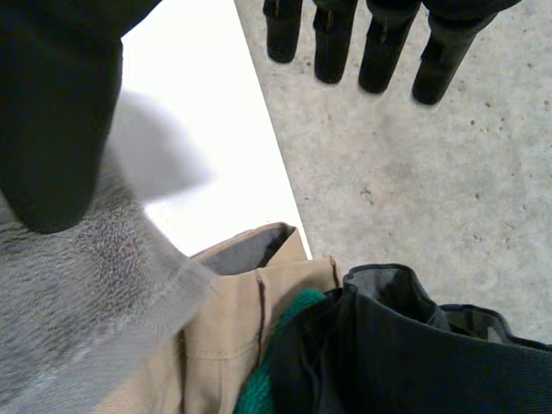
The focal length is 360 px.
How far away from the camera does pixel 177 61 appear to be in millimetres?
290

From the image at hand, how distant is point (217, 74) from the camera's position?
0.371 m

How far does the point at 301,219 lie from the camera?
56.7 cm

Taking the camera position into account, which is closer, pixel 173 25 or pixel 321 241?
pixel 173 25

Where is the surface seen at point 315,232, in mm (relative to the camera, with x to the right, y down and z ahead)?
(61, 40, 566)

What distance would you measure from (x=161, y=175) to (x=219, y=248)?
62 millimetres

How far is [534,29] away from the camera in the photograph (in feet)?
1.450

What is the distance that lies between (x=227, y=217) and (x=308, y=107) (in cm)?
28.3

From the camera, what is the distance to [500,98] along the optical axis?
46.6 centimetres

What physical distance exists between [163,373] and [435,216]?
0.456m

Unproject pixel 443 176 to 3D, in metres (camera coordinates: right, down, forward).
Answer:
(0.230, -0.042, 0.502)

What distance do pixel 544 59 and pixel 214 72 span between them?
401mm

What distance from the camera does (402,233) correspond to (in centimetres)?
53.3

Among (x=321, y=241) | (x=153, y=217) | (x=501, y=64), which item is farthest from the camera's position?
(x=321, y=241)

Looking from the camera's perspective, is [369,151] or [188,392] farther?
[369,151]

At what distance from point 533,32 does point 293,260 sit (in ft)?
1.380

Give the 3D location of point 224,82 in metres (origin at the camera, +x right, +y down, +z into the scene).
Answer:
(-0.056, -0.135, 0.387)

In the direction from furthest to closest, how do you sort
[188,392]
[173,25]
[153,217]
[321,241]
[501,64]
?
[321,241] → [501,64] → [173,25] → [153,217] → [188,392]

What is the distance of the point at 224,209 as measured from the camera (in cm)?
30.5

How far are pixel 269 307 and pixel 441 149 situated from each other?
39.9 cm

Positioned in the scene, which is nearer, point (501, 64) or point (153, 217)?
point (153, 217)

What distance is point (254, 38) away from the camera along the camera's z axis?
52.7cm

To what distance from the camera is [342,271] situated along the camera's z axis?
56.8 centimetres
